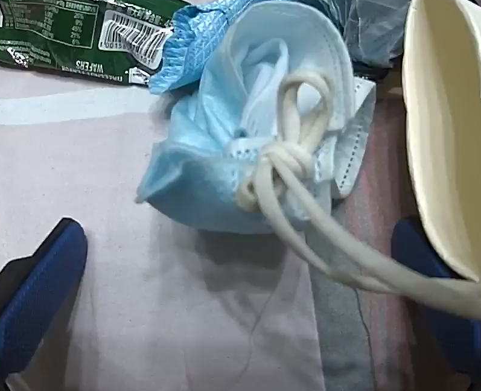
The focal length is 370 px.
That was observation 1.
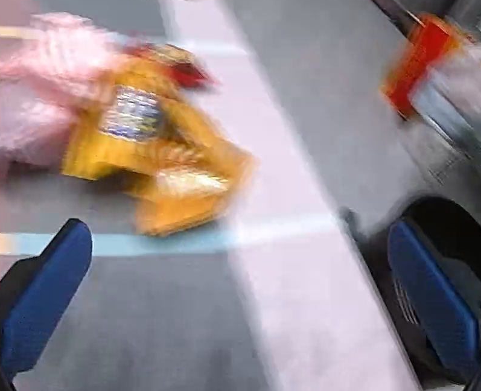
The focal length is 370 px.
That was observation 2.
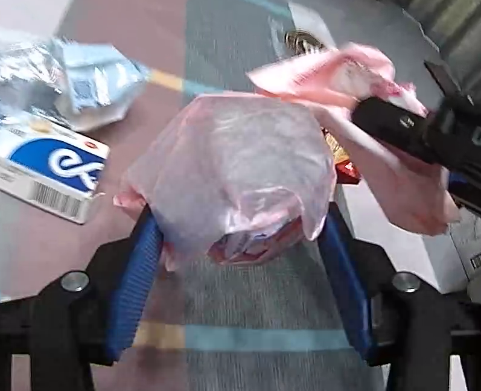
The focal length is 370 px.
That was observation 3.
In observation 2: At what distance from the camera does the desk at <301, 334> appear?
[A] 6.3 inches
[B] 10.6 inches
[B] 10.6 inches
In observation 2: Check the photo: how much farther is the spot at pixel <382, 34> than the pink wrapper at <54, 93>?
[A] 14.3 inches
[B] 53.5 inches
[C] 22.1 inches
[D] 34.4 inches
[B] 53.5 inches
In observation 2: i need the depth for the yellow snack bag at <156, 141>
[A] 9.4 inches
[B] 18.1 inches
[A] 9.4 inches
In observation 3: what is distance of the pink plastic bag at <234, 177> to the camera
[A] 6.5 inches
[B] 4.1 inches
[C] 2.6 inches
[B] 4.1 inches
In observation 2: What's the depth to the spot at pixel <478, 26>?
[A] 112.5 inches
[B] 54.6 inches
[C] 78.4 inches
[B] 54.6 inches
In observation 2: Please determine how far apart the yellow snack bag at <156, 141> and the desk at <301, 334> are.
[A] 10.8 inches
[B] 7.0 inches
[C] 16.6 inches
[B] 7.0 inches
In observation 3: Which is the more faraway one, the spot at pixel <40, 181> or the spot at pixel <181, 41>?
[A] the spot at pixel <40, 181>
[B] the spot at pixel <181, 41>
[B] the spot at pixel <181, 41>
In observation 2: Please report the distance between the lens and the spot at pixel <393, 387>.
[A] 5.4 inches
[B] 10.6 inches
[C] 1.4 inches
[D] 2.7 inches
[B] 10.6 inches
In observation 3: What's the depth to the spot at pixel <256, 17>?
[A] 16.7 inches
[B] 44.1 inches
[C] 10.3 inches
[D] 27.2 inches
[A] 16.7 inches
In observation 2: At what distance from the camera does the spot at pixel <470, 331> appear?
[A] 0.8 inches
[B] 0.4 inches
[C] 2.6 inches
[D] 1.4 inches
[C] 2.6 inches
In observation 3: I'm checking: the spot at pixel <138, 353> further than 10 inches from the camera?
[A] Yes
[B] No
[B] No
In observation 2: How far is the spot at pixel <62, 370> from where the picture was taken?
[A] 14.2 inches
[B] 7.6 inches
[B] 7.6 inches
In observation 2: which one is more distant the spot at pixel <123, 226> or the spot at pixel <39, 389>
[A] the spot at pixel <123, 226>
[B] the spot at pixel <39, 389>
[A] the spot at pixel <123, 226>
